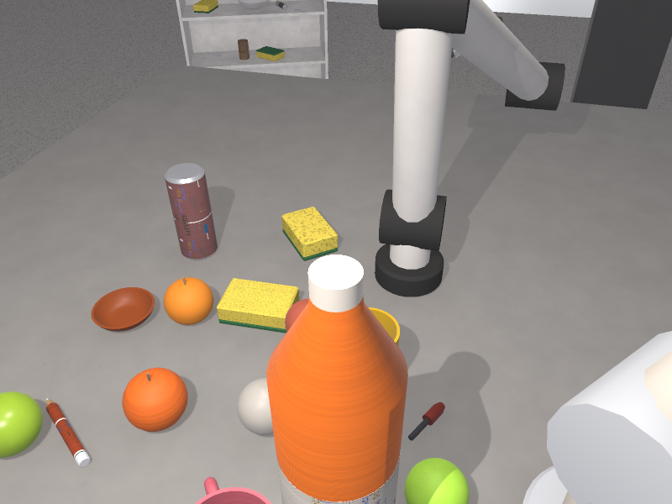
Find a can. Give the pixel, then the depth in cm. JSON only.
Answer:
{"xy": [191, 210], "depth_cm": 76.4}

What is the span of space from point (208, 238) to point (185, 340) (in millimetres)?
170

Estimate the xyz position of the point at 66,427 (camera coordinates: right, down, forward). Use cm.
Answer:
(-27.6, 18.1, 58.0)

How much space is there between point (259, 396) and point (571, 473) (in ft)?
0.950

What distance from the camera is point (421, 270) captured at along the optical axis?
29.09 inches

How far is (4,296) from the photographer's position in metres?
0.761

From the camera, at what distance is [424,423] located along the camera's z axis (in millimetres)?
582

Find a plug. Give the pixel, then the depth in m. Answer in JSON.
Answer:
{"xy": [428, 419], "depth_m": 0.586}

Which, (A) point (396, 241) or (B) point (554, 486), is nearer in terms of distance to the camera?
(B) point (554, 486)

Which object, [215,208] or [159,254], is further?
[215,208]

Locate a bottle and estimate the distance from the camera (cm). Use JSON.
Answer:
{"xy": [337, 396], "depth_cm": 31.4}

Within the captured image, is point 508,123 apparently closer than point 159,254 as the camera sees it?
No

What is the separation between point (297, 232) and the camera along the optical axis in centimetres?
81.7

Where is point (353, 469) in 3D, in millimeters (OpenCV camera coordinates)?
(10, 133, 343)

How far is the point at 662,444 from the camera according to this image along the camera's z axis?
0.318 metres

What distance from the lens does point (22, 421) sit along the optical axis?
54.5 cm

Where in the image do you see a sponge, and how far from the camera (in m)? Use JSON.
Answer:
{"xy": [309, 233], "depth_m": 0.813}

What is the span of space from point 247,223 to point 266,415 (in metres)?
0.404

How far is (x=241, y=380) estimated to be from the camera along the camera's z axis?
2.102 feet

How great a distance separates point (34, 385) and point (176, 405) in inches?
7.67

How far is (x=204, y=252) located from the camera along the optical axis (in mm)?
810
